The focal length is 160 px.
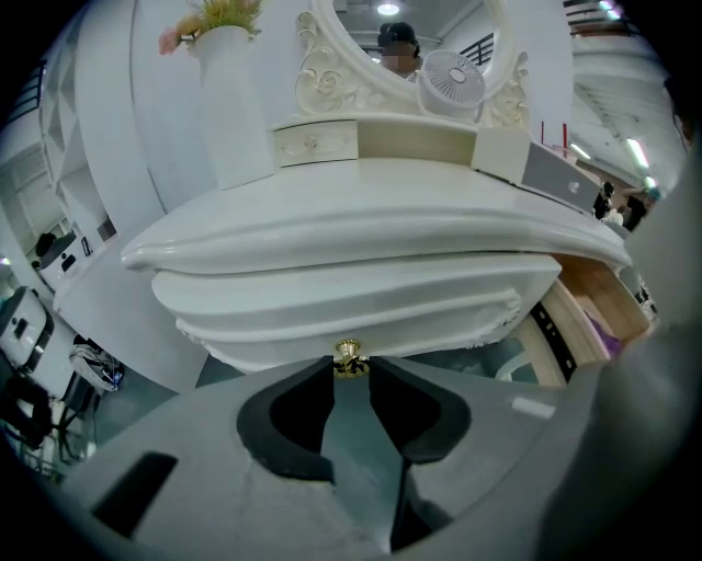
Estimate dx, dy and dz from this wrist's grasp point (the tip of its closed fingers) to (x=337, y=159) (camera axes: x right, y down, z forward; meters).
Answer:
(-0.033, -0.288, 0.184)

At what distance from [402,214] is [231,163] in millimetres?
246

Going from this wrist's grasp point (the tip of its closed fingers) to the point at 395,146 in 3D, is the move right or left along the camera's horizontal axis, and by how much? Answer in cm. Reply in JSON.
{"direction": "right", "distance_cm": 9.5}

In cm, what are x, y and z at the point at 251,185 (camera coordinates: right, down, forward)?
(-12.0, -11.0, 17.1)

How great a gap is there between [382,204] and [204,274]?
128 mm

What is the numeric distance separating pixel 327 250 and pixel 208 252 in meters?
0.080

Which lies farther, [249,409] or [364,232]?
[364,232]

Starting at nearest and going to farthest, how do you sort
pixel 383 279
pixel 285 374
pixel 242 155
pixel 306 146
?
pixel 285 374, pixel 383 279, pixel 242 155, pixel 306 146

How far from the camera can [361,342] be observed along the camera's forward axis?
0.102m

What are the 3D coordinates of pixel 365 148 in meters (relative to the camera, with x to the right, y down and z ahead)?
(0.036, -0.289, 0.321)

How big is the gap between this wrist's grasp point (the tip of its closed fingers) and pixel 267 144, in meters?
0.298

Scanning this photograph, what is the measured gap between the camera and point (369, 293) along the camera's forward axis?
88 millimetres

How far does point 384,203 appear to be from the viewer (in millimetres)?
86

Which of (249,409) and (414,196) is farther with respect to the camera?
(414,196)

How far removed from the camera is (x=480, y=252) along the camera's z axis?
99 millimetres

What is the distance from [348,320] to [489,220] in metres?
0.109

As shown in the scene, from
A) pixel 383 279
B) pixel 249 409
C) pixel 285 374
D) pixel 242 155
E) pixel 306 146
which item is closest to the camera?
pixel 249 409

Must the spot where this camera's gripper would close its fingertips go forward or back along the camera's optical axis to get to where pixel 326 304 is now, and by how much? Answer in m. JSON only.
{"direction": "back", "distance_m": 0.022}

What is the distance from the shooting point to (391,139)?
295 millimetres

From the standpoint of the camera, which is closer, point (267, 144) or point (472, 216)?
point (472, 216)

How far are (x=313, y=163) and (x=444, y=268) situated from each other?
11.90 inches

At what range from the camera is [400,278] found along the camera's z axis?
0.091m

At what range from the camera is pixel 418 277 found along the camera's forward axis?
0.091 meters

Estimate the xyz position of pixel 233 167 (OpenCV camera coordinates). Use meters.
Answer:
(-0.162, -0.151, 0.177)

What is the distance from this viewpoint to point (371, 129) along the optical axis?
0.268m

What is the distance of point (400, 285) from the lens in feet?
0.293

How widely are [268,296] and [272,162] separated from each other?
240 millimetres
